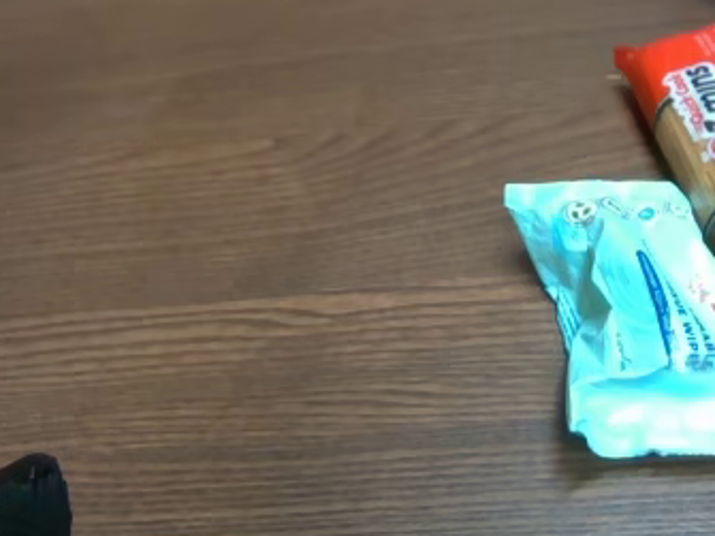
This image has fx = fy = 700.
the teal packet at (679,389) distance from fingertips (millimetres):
165
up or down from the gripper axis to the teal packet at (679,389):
down
